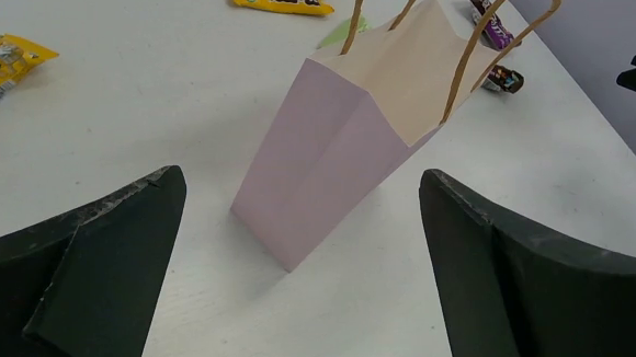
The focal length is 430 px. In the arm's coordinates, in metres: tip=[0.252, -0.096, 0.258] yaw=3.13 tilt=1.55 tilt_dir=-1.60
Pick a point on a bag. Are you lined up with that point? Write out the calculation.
Bag: pixel (363, 105)
Where the gripper would land, going straight down: (191, 331)
Gap right in the image ≈ 0.048 m
Gap up in the image ≈ 0.078 m
Image right, in the arm's axes = (cos(yaw), sin(yaw)) = (cos(3.13), sin(3.13)) = (-1.000, 0.012)
Image up, in the arm's axes = (-sin(yaw), cos(yaw)) = (-0.012, -1.000)
Move = gap right · image right + gap up · image up = 0.048 · (-1.000, 0.012) + 0.078 · (-0.012, -1.000) = (-0.049, -0.077) m
Goal = tip + move = (0.252, -0.096) + (-0.049, -0.077) = (0.203, -0.173) m
Length of the move = √((-0.049)² + (-0.077)²) = 0.091 m
Lined up (within 0.02 m)? 0.091 ≥ 0.02, so no
